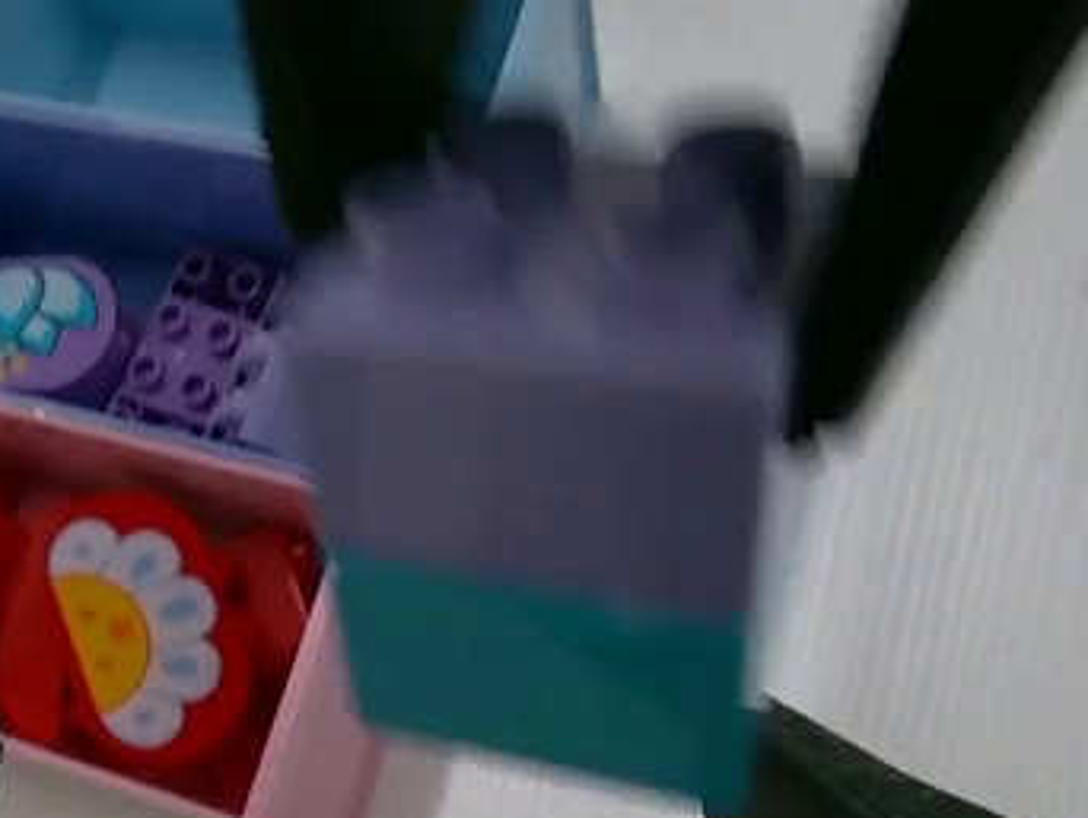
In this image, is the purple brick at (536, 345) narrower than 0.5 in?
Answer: No
